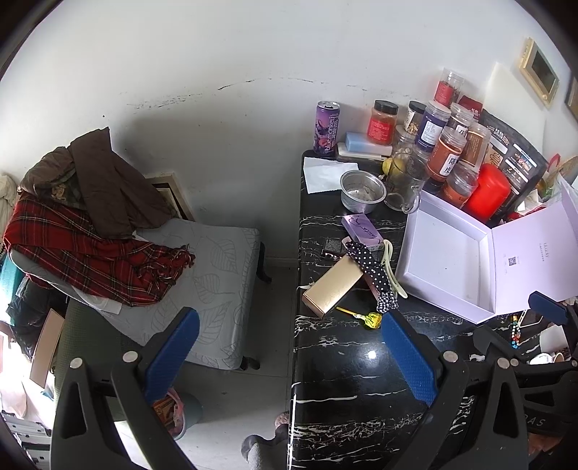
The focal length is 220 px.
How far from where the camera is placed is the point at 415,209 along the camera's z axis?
0.373 metres

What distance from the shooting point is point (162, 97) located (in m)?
0.431

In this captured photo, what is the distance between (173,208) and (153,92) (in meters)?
0.449

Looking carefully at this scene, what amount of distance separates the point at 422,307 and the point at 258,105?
0.578 meters

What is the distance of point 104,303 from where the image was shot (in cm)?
45.0

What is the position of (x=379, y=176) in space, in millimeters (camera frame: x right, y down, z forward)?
(223, -167, 492)

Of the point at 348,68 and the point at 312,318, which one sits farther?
the point at 348,68

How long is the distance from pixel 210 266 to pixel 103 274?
351 millimetres

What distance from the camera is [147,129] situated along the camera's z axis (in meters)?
0.511

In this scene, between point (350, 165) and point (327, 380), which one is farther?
point (350, 165)

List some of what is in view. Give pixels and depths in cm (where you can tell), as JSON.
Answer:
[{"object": "red plaid blanket", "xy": [83, 253]}, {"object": "whole chair", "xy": [202, 268], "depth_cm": 68.7}]

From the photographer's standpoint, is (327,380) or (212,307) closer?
(327,380)

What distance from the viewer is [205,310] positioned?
2.014 ft

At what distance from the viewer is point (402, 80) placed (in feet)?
1.213

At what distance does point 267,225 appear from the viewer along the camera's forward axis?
885mm

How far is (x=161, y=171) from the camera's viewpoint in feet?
2.153

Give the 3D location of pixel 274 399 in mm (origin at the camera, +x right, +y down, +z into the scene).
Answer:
(-63, 715, 845)

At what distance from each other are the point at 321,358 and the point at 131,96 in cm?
78.1
